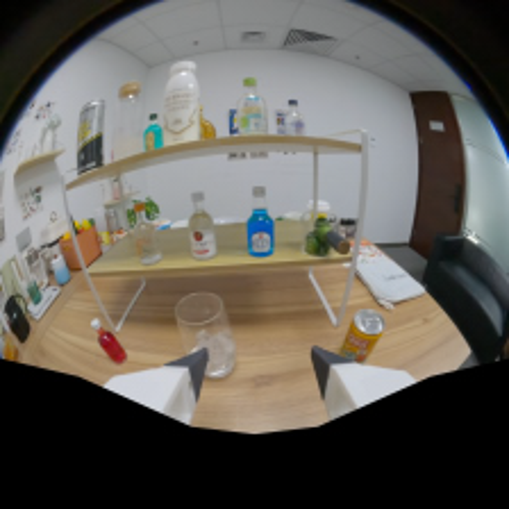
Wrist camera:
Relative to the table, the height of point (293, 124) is 0.370m.
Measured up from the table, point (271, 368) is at 0.000m.
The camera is 0.293m above the table.
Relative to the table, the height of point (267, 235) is 0.194m.
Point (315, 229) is 0.199m above the table.
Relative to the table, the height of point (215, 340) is 0.102m.
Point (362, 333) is 0.092m above the table.
